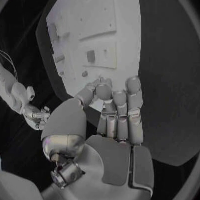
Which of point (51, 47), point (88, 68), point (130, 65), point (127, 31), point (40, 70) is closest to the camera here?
point (127, 31)

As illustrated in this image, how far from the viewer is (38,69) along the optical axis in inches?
31.68

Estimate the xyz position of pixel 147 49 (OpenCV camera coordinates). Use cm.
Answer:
(10.0, -8.0, 10.3)

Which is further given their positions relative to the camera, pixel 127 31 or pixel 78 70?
pixel 78 70

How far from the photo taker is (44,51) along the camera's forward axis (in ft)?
1.085

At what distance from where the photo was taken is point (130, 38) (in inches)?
4.22

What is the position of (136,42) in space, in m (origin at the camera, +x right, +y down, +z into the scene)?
(0.074, -0.091, 0.106)

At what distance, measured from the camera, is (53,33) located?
16.6cm

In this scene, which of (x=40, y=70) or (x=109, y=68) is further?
(x=40, y=70)

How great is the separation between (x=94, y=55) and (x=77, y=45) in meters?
0.072

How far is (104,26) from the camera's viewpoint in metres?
0.113

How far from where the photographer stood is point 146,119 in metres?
0.188

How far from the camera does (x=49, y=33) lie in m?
0.162

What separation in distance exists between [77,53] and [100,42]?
3.78 inches

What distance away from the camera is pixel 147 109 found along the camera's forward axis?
17.2 cm

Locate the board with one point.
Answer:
(98, 18)

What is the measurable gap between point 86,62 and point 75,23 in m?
0.102

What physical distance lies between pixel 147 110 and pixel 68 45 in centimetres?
31.1
